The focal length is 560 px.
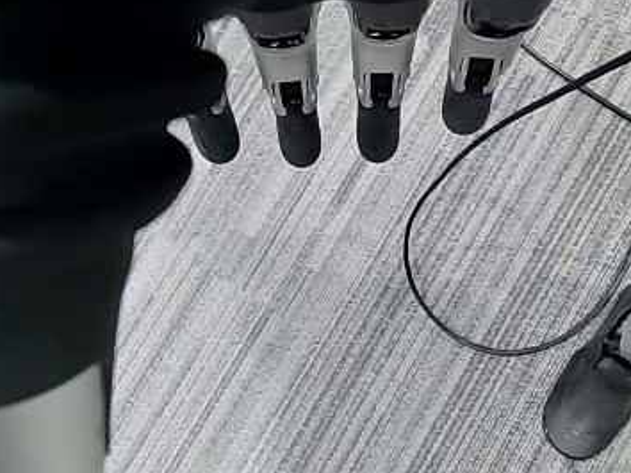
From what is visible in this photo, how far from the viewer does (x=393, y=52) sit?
5.63 inches

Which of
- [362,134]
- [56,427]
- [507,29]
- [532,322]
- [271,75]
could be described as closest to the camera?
[56,427]

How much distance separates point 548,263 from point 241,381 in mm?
353

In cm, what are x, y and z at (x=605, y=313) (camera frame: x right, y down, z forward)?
(28.3, 7.5, 54.5)

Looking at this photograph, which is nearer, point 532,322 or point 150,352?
point 532,322

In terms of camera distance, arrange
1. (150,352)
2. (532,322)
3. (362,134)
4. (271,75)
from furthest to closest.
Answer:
(150,352), (532,322), (362,134), (271,75)

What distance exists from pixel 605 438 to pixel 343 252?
304 millimetres

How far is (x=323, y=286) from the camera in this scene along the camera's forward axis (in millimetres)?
622

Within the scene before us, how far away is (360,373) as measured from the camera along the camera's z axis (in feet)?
1.981

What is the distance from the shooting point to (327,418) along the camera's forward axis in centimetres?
60.9

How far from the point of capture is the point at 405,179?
608 millimetres

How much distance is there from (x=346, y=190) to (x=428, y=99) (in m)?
0.134

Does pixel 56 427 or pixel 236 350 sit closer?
pixel 56 427

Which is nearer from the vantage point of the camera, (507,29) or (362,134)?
(507,29)

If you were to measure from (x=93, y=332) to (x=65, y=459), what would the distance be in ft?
0.054

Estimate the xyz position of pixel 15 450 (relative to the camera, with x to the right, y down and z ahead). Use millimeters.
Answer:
(-32, 23, 63)

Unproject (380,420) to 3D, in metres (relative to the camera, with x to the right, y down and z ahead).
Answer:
(0.069, 0.191, 0.594)

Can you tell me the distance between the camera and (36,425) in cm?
6.4

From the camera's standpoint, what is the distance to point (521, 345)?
0.563 metres

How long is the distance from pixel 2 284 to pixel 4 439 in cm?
2.0

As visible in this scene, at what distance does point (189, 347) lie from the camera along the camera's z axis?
0.662 metres

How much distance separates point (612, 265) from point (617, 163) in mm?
103

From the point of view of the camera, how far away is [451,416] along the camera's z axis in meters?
0.575
